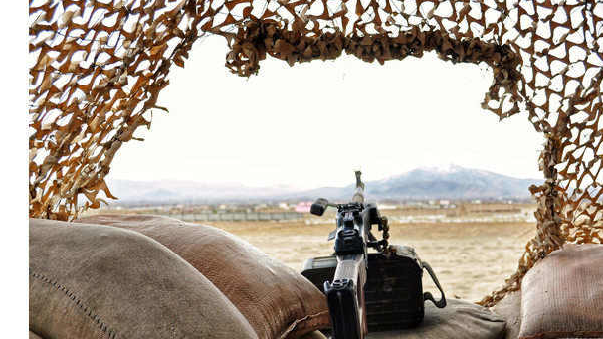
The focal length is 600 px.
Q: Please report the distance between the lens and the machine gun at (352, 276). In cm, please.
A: The depth is 97.6 cm.
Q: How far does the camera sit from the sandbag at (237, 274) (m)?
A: About 1.164 m from the camera.
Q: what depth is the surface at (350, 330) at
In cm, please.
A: Roughly 93.6 cm from the viewpoint.
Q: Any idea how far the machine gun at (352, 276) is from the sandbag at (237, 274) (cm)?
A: Approximately 29.3 cm.
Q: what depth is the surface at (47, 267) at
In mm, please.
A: That's 859 mm.
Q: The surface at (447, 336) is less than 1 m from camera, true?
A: No.
